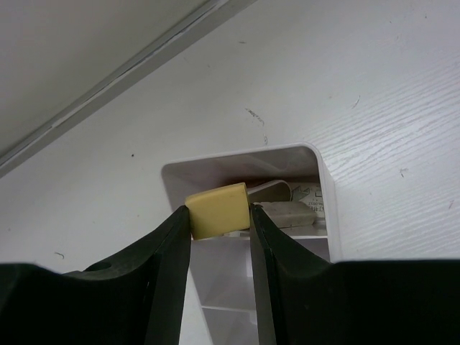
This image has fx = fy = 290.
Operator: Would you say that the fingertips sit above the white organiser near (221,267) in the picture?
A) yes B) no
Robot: A)
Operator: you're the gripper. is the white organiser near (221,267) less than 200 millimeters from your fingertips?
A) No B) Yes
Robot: B)
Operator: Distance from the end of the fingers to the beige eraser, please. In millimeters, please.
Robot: 5 millimeters
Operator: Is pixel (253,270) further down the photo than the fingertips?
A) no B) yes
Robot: B)
